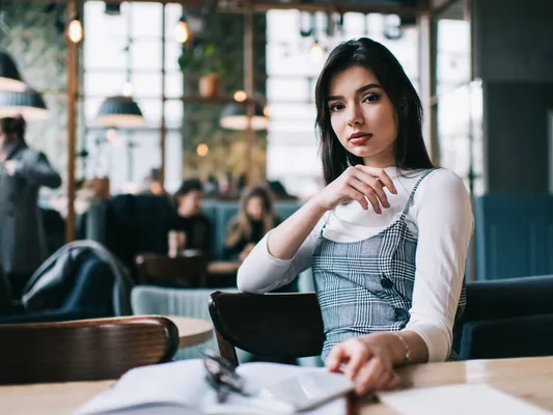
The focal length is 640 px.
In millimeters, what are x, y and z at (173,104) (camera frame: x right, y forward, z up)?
(-1378, 8569, 1386)

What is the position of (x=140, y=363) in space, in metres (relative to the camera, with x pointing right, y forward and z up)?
(-0.23, 1.08, -0.26)

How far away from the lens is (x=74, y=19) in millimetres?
5163

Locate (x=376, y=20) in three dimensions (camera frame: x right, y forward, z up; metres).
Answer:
(1.48, 9.43, 2.78)

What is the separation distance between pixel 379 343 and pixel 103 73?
33.3 ft

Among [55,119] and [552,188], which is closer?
[552,188]

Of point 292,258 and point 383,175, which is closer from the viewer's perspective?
point 383,175

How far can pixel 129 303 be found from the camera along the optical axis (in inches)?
127

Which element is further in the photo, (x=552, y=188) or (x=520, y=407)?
(x=552, y=188)

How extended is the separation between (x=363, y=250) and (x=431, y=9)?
22.5ft

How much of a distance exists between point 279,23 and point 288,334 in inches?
369

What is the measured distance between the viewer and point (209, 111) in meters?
10.8

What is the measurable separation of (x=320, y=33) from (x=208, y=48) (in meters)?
1.51

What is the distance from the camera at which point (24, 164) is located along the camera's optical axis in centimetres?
428

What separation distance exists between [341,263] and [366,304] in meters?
0.11

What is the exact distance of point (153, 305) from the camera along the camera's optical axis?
2704 millimetres

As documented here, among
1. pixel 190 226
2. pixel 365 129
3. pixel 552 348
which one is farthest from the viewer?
pixel 190 226

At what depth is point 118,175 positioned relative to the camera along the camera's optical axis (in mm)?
10299

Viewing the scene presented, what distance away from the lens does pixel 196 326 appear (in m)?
2.54

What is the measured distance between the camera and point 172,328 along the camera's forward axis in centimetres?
108

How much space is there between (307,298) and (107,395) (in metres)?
0.80

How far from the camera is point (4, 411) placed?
783 millimetres

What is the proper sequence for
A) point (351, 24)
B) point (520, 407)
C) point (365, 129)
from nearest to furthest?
point (520, 407)
point (365, 129)
point (351, 24)
